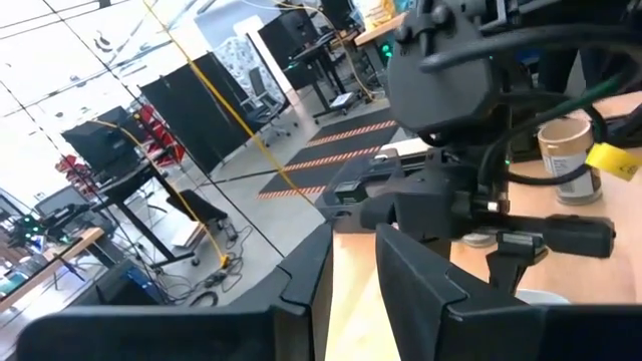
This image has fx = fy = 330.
1. Answer this for the image: the surface at [103, 42] closer to the camera than the surface at [16, 248]? True or false?
False.
2. The surface at [235, 250] is how far from the camera?
About 9.4 feet.
3. So how far away from us is the surface at [230, 143] in this picture?
About 18.1 feet.
4. The surface at [184, 288] is how far from the camera?
About 8.9 feet.
5. Camera distance of the surface at [85, 150]?
About 8.2 feet.
6. The surface at [42, 172] — depth?
About 11.6 feet.
